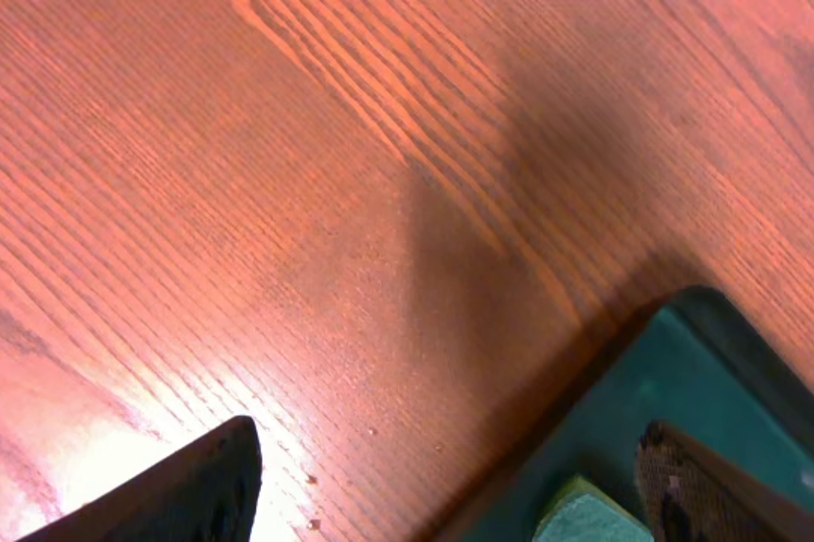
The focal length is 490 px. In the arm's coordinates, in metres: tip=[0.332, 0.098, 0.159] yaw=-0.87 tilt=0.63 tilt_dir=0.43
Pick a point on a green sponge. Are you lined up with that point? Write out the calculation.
Green sponge: at (585, 518)
Spot straight below the gripper: (385, 381)
Error right in the picture ≈ 0.096 m
Error up in the picture ≈ -0.064 m
Picture right, in the arm's axes = (cos(yaw), sin(yaw)) = (cos(-0.87), sin(-0.87)) = (0.645, -0.764)
Picture up, in the arm's axes = (-sin(yaw), cos(yaw)) = (0.764, 0.645)
Move = error right · picture right + error up · picture up = 0.096 · (0.645, -0.764) + (-0.064) · (0.764, 0.645) = (0.013, -0.115) m
New position = tip + move = (0.332, 0.098) + (0.013, -0.115) = (0.345, -0.017) m
Distance to move = √(0.013² + (-0.115)²) = 0.116 m
Lined up (within 0.02 m)? 0.116 ≥ 0.02, so no
